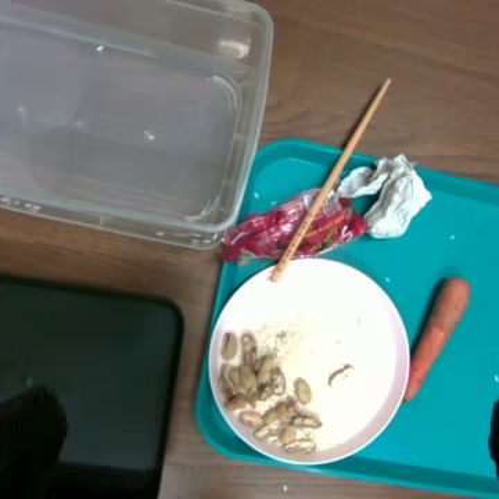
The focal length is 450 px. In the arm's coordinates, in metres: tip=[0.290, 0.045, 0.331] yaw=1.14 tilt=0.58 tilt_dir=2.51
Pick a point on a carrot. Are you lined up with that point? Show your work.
Carrot: pixel (451, 304)
Going straight down, the gripper lands at: (229, 326)
Gap right in the picture ~ 0.209 m
Gap up in the picture ~ 0.022 m
Picture right, in the arm's axes = (cos(yaw), sin(yaw)) = (cos(1.14), sin(1.14)) = (0.418, 0.909)
Picture up, in the arm's axes = (-sin(yaw), cos(yaw)) = (-0.909, 0.418)
Move = gap right * picture right + gap up * picture up = 0.209 * (0.418, 0.909) + 0.022 * (-0.909, 0.418) = (0.067, 0.199) m
Goal = tip + move = (0.290, 0.045) + (0.067, 0.199) = (0.357, 0.244) m
Length of the move = sqrt(0.067**2 + 0.199**2) = 0.210 m
Lined up (within 0.02 m)? 0.210 >= 0.02, so no
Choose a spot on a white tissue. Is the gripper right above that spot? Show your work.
White tissue: pixel (405, 196)
Going straight down, the gripper lands at: (229, 326)
Gap right in the picture ~ 0.152 m
Gap up in the picture ~ 0.117 m
Picture right, in the arm's axes = (cos(yaw), sin(yaw)) = (cos(1.14), sin(1.14)) = (0.418, 0.909)
Picture up, in the arm's axes = (-sin(yaw), cos(yaw)) = (-0.909, 0.418)
Move = gap right * picture right + gap up * picture up = 0.152 * (0.418, 0.909) + 0.117 * (-0.909, 0.418) = (-0.043, 0.187) m
Goal = tip + move = (0.290, 0.045) + (-0.043, 0.187) = (0.247, 0.232) m
Length of the move = sqrt((-0.043)**2 + 0.187**2) = 0.192 m
Lined up (within 0.02 m)? 0.192 >= 0.02, so no
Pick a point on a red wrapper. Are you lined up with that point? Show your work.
Red wrapper: pixel (257, 240)
Going straight down, the gripper lands at: (229, 326)
Gap right in the picture ~ 0.024 m
Gap up in the picture ~ 0.078 m
Picture right, in the arm's axes = (cos(yaw), sin(yaw)) = (cos(1.14), sin(1.14)) = (0.418, 0.909)
Picture up, in the arm's axes = (-sin(yaw), cos(yaw)) = (-0.909, 0.418)
Move = gap right * picture right + gap up * picture up = 0.024 * (0.418, 0.909) + 0.078 * (-0.909, 0.418) = (-0.061, 0.054) m
Goal = tip + move = (0.290, 0.045) + (-0.061, 0.054) = (0.229, 0.099) m
Length of the move = sqrt((-0.061)**2 + 0.054**2) = 0.081 m
Lined up (within 0.02 m)? 0.081 >= 0.02, so no
